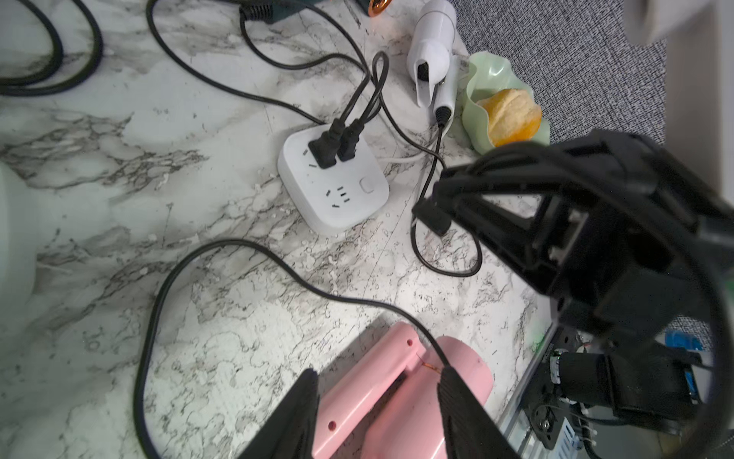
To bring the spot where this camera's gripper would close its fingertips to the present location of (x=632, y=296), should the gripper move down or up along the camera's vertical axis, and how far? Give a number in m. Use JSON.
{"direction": "up", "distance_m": 0.029}

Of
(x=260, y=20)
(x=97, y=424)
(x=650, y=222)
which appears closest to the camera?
(x=650, y=222)

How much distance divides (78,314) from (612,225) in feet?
0.941

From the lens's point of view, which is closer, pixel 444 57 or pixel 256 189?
pixel 256 189

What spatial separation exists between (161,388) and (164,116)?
0.635ft

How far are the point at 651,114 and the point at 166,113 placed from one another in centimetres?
69.0

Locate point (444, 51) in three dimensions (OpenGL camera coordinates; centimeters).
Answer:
(9.8, 24.1, -36.0)

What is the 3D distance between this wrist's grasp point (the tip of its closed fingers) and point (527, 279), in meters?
0.086

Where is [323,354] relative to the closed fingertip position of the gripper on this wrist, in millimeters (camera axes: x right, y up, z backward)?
(-46, -49, -131)

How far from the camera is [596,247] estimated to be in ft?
0.348

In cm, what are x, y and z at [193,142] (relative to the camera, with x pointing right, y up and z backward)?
(-15.4, 7.3, -21.8)

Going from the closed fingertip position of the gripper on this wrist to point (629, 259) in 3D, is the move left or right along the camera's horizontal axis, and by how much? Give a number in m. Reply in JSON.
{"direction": "right", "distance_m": 0.093}

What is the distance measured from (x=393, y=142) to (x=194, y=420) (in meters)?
0.326

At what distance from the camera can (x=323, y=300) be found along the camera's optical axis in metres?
0.239

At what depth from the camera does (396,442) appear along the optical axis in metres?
0.187

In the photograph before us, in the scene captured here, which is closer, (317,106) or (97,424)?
(97,424)

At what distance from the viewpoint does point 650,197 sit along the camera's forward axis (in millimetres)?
90

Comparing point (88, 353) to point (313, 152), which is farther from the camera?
point (313, 152)

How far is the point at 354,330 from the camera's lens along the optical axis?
0.811 feet

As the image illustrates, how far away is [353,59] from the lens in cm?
34.0

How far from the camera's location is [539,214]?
0.403ft

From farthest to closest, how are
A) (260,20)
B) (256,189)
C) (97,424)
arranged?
(260,20) → (256,189) → (97,424)

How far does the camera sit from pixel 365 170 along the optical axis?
271mm

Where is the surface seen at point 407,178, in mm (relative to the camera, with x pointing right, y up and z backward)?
(43, 69, -342)

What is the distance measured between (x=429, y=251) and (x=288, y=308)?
0.602 feet

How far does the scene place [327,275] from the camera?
0.814 feet

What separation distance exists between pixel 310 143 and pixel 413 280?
0.586 ft
